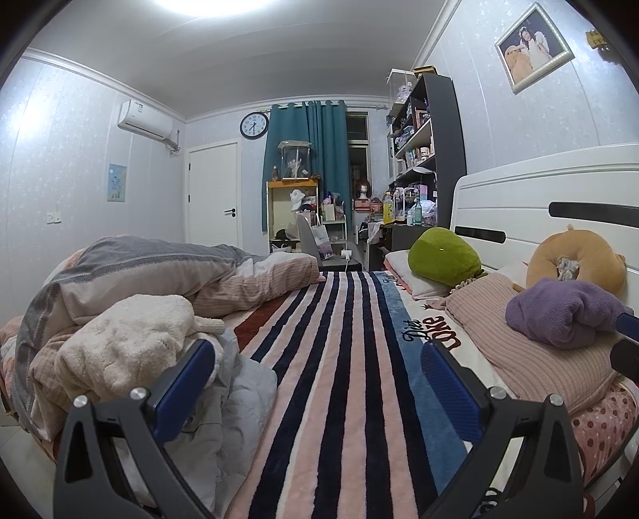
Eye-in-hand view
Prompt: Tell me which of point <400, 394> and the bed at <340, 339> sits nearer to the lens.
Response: point <400, 394>

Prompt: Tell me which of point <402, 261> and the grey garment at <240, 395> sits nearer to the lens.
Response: the grey garment at <240, 395>

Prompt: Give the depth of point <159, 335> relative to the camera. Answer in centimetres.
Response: 22.8 cm

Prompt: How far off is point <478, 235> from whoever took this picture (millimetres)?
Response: 1139 mm

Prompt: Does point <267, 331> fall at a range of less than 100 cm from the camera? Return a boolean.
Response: true

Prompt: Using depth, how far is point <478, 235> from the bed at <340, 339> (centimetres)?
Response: 102.5 cm

